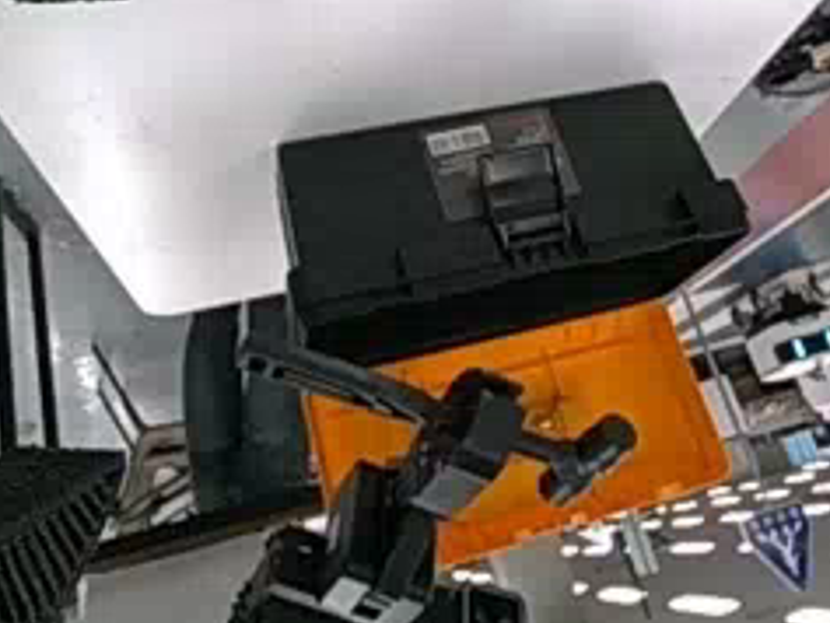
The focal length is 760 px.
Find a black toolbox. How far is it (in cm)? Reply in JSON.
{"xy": [509, 218], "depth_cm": 54.6}
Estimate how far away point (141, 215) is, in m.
0.62
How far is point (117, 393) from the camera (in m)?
3.58
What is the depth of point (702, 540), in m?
7.35
